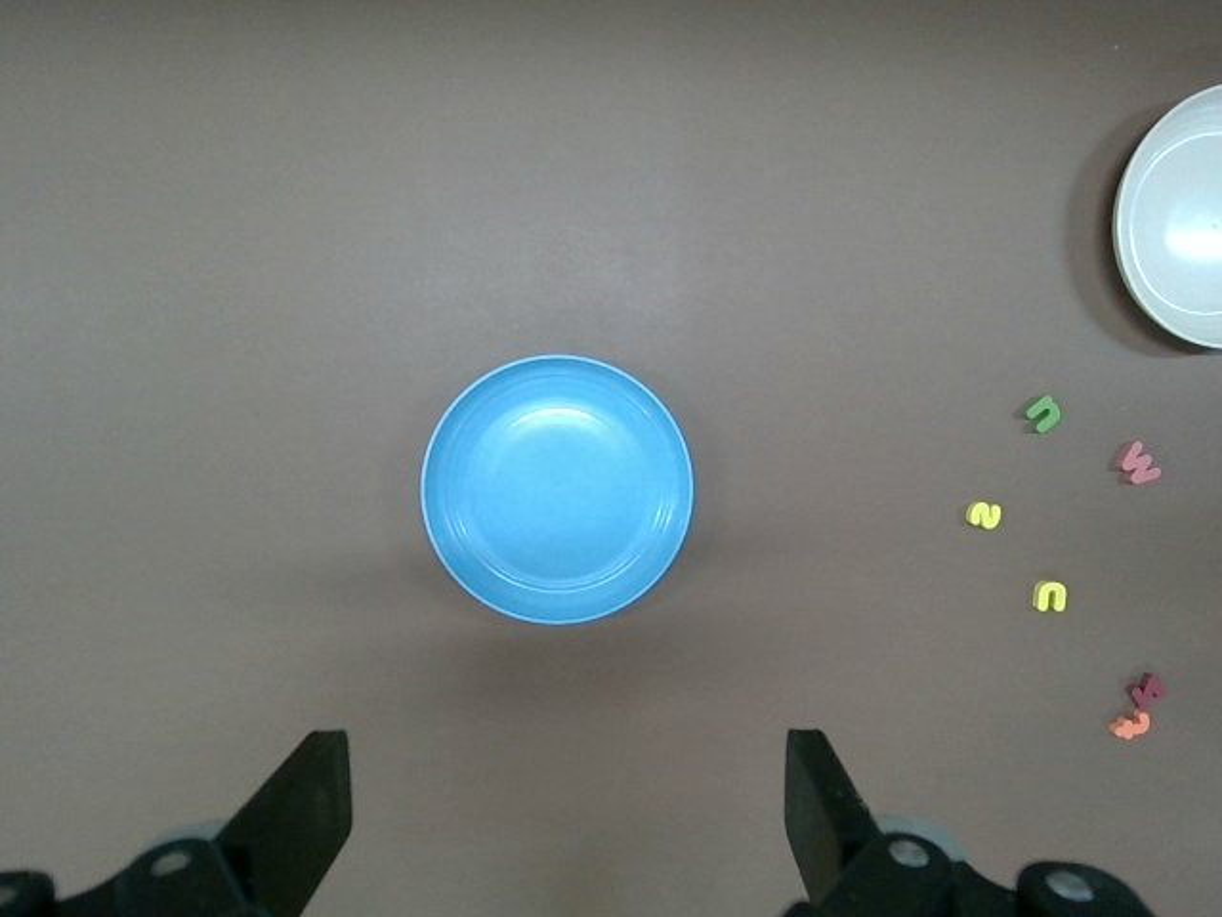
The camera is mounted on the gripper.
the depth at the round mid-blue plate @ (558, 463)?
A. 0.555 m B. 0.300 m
A
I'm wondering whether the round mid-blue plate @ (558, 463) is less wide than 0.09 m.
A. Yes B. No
B
